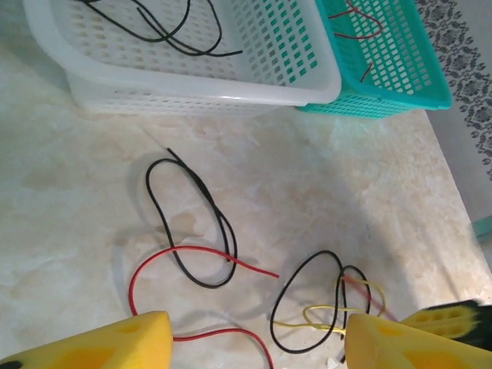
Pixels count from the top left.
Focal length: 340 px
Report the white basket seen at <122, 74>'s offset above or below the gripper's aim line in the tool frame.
up: 5.6 cm
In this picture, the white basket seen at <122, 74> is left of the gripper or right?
left
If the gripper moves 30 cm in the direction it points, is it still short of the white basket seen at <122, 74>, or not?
no
